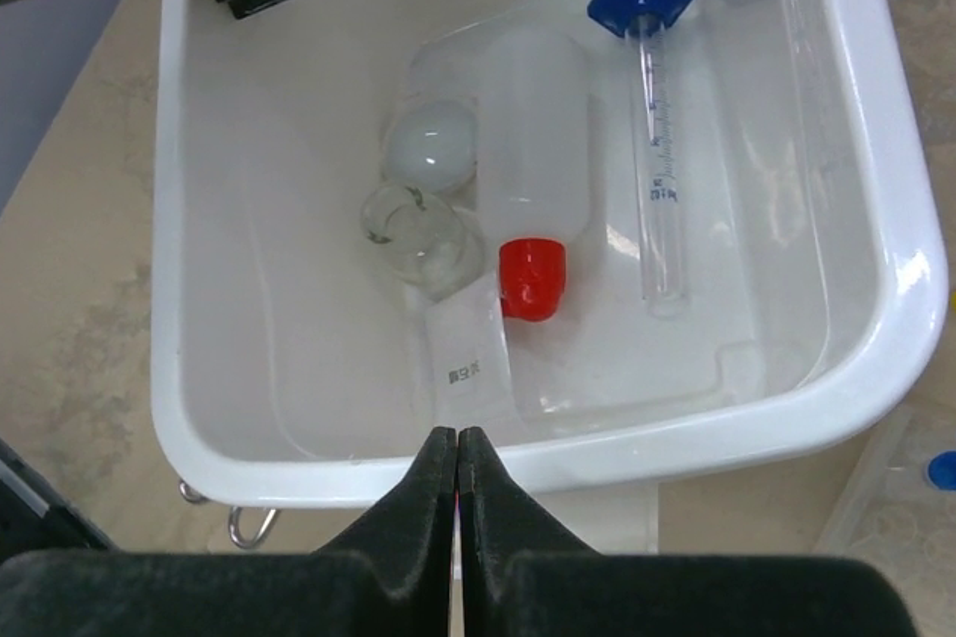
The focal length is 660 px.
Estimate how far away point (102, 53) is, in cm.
54.7
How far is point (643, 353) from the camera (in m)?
0.335
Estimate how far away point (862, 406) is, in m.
0.149
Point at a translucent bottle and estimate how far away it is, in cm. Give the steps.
Location: (534, 90)
Edge pixels: (478, 174), (589, 174)
Span in the image = 589 - 478 = 111 px
Physical span ≈ 5.8 cm
Depth = focal length * physical span / span in the image = 660 * 5.8 / 111 = 34.5 cm
